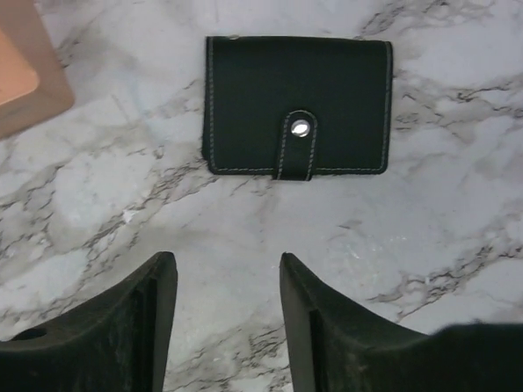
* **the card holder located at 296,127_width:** 104 millimetres
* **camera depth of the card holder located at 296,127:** 209 millimetres
